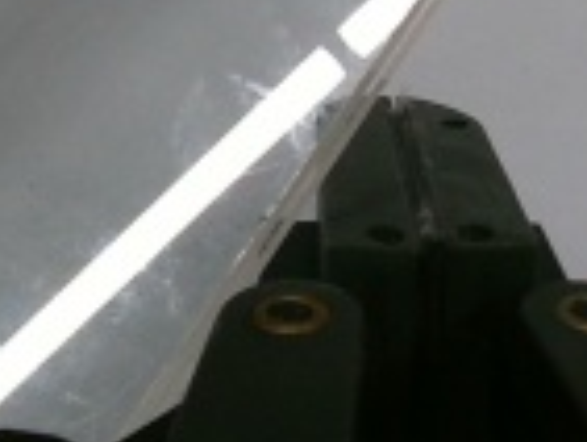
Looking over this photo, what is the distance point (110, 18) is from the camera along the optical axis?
0.443ft

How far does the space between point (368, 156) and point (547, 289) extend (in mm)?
30

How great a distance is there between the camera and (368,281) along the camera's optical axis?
0.266 feet

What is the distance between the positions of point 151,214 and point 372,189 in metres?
0.04

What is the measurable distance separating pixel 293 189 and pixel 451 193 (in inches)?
1.55

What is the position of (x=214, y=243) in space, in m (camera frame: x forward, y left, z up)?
(0.122, 0.010, -0.003)

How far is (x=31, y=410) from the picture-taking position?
0.11 m

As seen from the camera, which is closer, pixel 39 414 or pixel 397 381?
pixel 397 381

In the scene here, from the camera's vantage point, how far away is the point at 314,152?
0.13m

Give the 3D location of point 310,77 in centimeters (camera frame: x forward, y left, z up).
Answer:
(13.4, -0.3, 2.1)

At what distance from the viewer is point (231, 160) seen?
0.417ft

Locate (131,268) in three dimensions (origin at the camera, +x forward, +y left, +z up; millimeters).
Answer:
(120, 21, -6)

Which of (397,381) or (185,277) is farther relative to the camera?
(185,277)

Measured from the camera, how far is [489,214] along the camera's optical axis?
3.36 inches

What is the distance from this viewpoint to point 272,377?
6.6 centimetres

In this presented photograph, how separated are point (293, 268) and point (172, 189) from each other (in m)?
0.04

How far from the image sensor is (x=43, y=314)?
0.12m

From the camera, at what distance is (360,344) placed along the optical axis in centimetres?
7.0

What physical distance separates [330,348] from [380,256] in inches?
0.55

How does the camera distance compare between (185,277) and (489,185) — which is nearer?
(489,185)

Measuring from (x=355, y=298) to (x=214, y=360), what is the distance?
0.02 m
